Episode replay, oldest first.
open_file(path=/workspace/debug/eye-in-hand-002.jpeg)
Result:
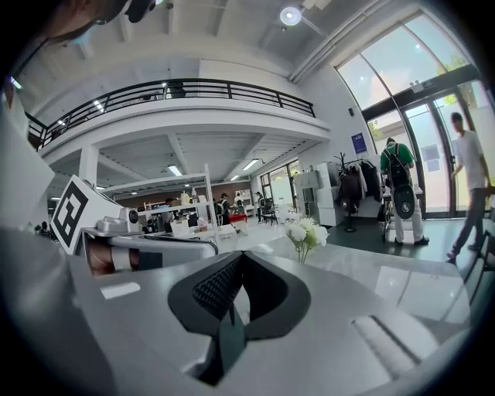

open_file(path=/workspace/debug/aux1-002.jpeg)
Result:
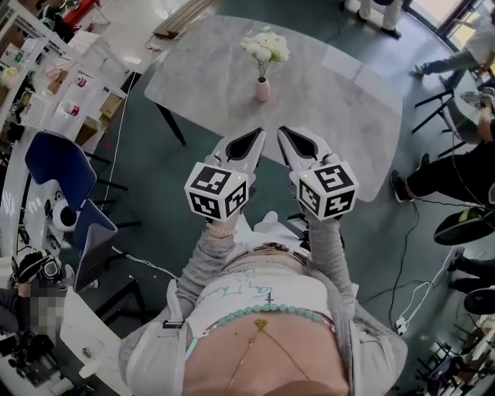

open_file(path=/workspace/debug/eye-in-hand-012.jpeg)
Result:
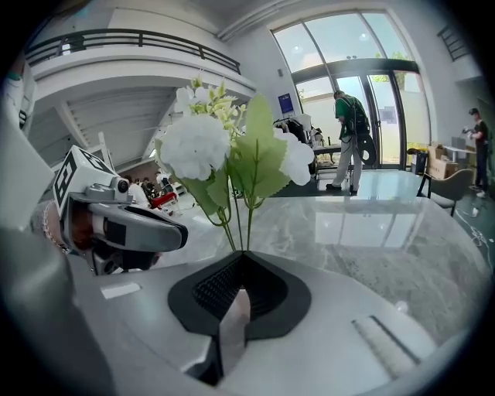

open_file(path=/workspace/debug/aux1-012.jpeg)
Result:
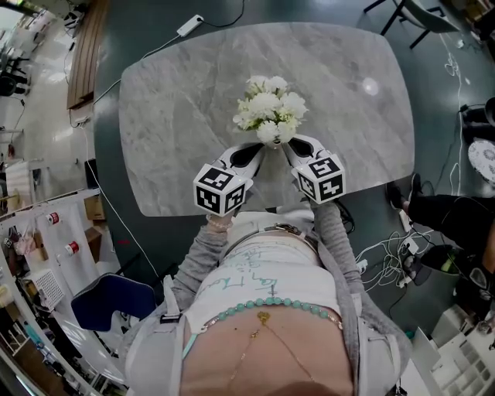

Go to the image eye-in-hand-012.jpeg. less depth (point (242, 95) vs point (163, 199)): point (242, 95)
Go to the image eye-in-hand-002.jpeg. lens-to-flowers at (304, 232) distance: 0.32 meters
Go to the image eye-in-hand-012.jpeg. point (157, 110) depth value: 1.96 meters
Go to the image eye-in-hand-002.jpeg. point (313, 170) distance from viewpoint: 2.99 meters
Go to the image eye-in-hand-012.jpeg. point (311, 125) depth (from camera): 2.24 meters
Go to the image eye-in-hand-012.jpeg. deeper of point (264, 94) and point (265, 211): point (264, 94)
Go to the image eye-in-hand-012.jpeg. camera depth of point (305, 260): 0.23 meters
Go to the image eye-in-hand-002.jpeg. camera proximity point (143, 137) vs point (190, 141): point (143, 137)
